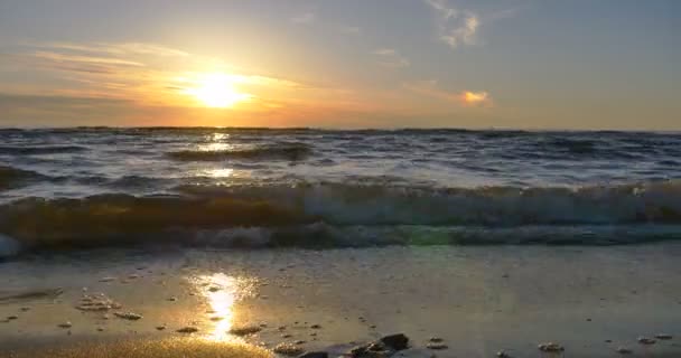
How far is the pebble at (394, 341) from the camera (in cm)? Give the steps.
Endpoints: (381, 342), (408, 337)
Actual span ~ 16.7 cm
Span in the image = sqrt((408 - 381)**2 + (342 - 337)**2) = 27 px
Focal length ~ 610 px
Distance from the camera = focal length * actual span / span in the image = 610 * 16.7 / 27 = 377.3 cm
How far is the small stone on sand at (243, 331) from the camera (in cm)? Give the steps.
Endpoints: (230, 333), (261, 328)
Actual span ~ 20.6 cm
Span in the image = sqrt((261 - 230)**2 + (333 - 328)**2) = 31 px
Distance from the camera = focal length * actual span / span in the image = 610 * 20.6 / 31 = 405.4 cm
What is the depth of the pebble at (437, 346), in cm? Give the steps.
Endpoints: (426, 346), (448, 346)
Actual span ~ 13.5 cm
Span in the image = 448 - 426 = 22 px
Distance from the camera = focal length * actual span / span in the image = 610 * 13.5 / 22 = 374.3 cm
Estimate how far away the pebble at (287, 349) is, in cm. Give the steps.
Endpoints: (273, 349), (304, 350)
Actual span ~ 18.5 cm
Span in the image = sqrt((304 - 273)**2 + (350 - 349)**2) = 31 px
Distance from the camera = focal length * actual span / span in the image = 610 * 18.5 / 31 = 364.0 cm
